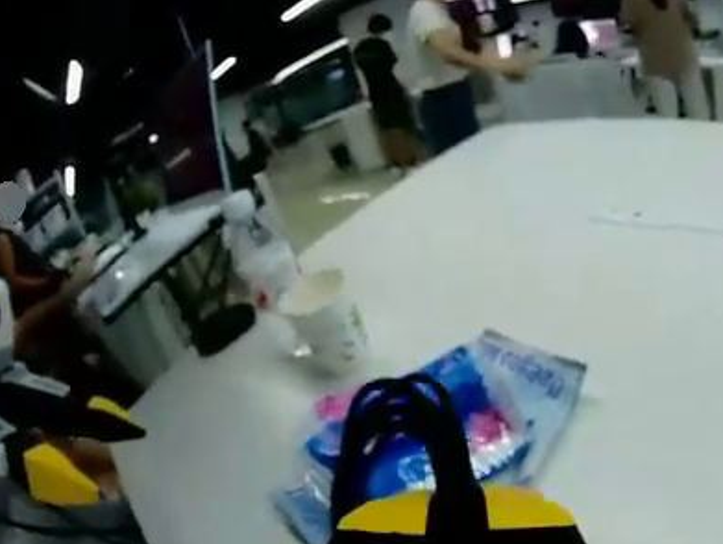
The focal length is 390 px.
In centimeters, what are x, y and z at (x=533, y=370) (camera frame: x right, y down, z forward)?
(11.4, 6.6, 23.8)

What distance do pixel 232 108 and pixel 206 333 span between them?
4914mm

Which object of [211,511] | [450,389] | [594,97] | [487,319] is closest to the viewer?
[450,389]

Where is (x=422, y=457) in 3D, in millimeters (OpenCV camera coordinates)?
(34, 114, 219)

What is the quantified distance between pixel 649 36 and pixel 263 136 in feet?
14.011

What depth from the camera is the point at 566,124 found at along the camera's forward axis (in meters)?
0.855

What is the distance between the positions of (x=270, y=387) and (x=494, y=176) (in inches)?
20.47

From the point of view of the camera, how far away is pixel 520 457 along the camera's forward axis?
0.199 meters

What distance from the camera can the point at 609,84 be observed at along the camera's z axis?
825 mm

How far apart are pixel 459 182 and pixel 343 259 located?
280mm

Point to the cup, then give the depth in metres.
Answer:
(324, 321), 0.315 metres

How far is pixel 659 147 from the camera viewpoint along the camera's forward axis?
553mm

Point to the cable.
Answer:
(404, 432)

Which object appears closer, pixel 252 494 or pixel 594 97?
pixel 252 494

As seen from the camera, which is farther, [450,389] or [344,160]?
[344,160]

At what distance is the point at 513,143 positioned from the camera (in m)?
0.827

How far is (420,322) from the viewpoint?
1.234 ft

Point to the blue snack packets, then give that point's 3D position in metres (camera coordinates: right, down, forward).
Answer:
(522,396), at (0.104, 0.082, 0.233)

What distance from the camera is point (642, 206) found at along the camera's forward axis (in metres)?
0.399

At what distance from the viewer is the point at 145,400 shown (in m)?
0.475
